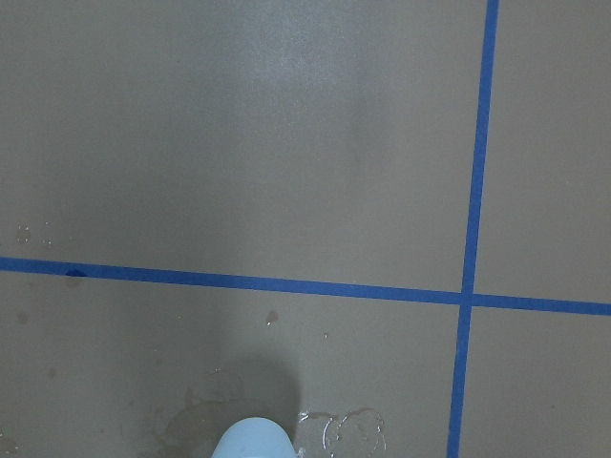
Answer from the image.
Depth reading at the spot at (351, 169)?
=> About 34.7 cm
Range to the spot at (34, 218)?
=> About 32.6 cm
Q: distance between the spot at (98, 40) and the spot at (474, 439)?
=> About 42.8 cm
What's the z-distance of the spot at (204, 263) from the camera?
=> About 33.7 cm
